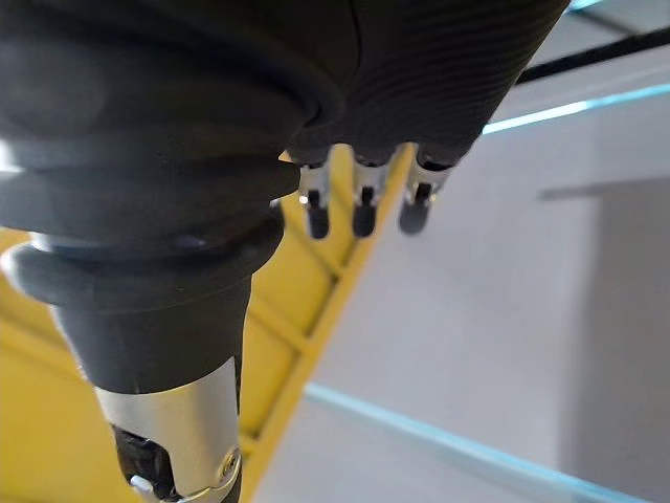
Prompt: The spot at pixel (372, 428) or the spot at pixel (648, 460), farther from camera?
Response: The spot at pixel (372, 428)

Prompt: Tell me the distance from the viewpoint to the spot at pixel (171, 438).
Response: 7.3 centimeters

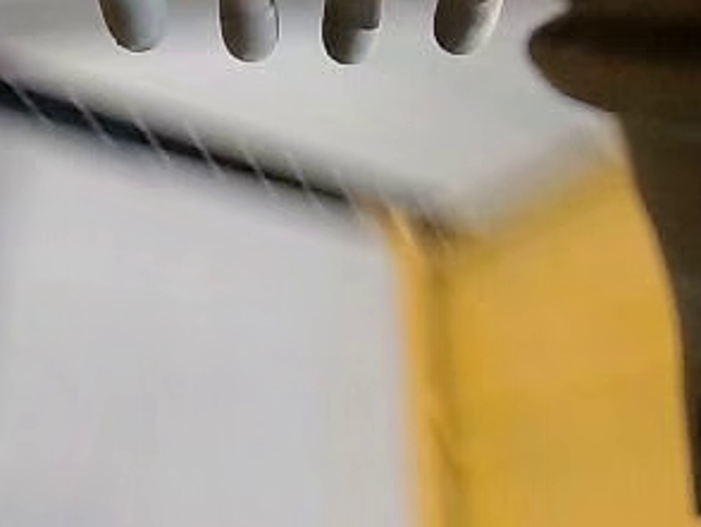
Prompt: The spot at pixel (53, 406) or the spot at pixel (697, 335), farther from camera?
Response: The spot at pixel (53, 406)

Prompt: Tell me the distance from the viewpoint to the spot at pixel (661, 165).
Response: 6.3 centimeters

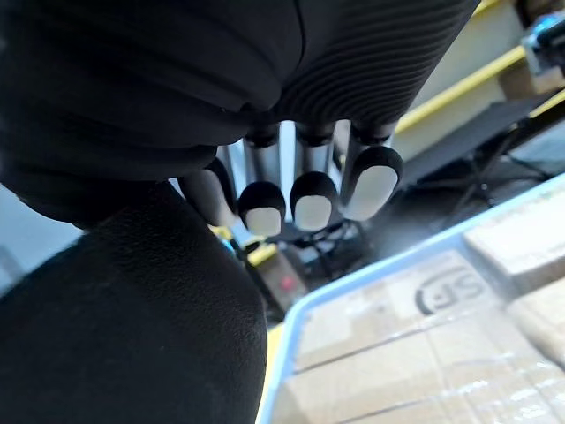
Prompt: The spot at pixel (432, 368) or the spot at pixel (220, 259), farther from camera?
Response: The spot at pixel (432, 368)

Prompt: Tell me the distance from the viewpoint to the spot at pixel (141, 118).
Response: 5.2 centimeters

